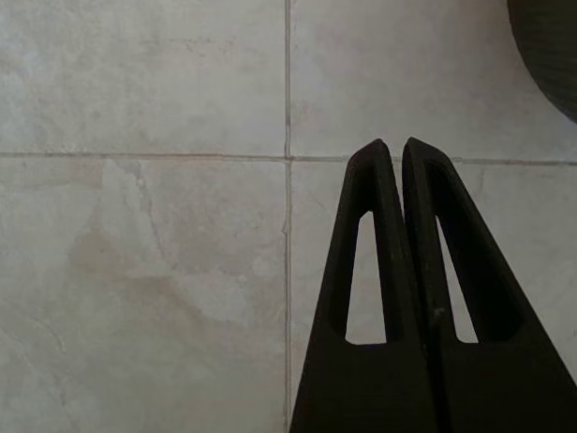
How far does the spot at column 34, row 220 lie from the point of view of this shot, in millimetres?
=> 384 mm
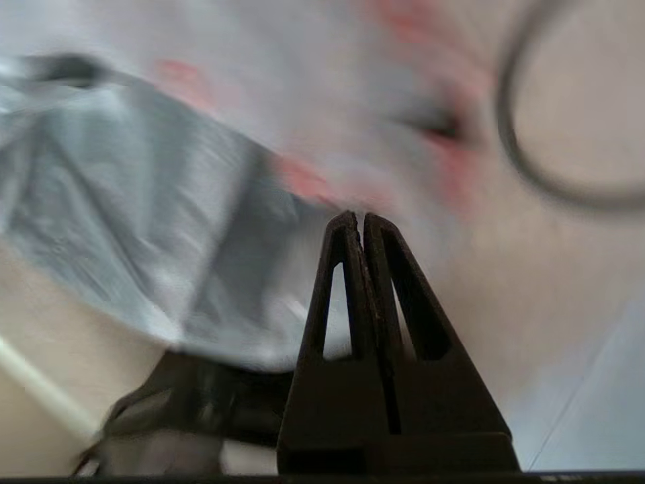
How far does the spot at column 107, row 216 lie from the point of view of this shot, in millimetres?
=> 264 mm
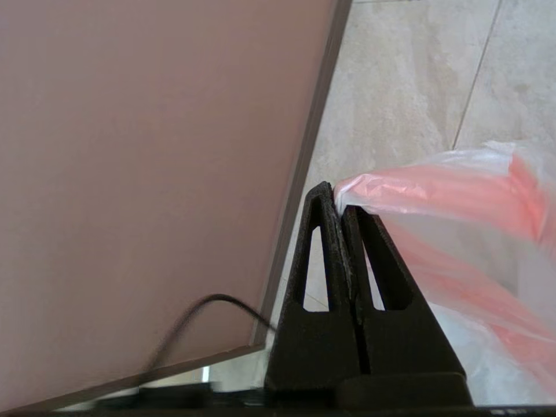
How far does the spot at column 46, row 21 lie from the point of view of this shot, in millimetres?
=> 460 mm
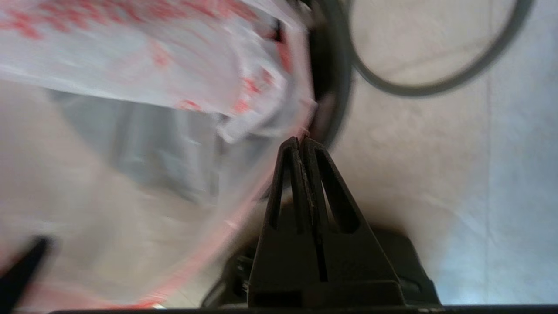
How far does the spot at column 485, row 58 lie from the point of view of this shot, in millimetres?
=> 430 mm
